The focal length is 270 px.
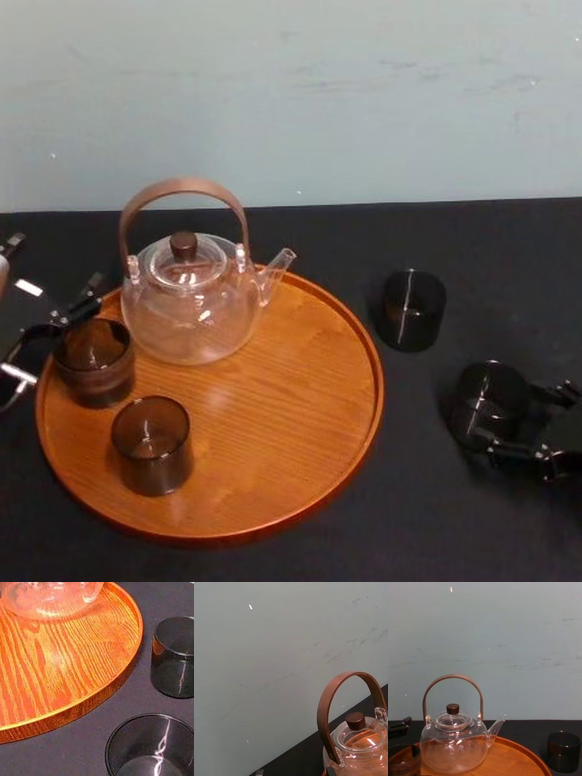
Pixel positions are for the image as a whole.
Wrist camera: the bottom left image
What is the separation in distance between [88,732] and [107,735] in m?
0.018

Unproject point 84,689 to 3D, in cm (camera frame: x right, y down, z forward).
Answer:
(-1.2, 1.2, 28.9)

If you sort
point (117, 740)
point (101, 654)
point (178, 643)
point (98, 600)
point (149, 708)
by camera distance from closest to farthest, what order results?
point (117, 740) < point (149, 708) < point (178, 643) < point (101, 654) < point (98, 600)

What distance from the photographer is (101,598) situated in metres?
0.423

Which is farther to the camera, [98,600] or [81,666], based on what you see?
[98,600]

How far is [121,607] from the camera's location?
401 mm

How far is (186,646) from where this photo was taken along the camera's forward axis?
0.296 metres

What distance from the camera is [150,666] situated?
0.311 meters

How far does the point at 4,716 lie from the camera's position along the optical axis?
27.0cm

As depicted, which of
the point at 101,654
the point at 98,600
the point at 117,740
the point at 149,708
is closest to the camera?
the point at 117,740

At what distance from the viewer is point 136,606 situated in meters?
0.375

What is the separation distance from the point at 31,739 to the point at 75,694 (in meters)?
0.063

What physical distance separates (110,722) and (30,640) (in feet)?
0.539

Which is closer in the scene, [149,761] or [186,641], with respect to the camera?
[149,761]

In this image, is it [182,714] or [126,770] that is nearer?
[126,770]

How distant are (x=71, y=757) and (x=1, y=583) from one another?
0.794 feet

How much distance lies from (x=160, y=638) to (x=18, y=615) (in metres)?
0.211

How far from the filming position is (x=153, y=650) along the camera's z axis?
0.882ft

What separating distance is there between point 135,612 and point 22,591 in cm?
14.1

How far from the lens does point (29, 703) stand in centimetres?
28.1

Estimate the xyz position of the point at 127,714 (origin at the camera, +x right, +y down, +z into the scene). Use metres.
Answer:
(0.030, 0.035, 0.263)

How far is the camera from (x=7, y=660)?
332mm

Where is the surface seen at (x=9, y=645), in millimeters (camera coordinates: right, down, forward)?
(-102, -39, 353)
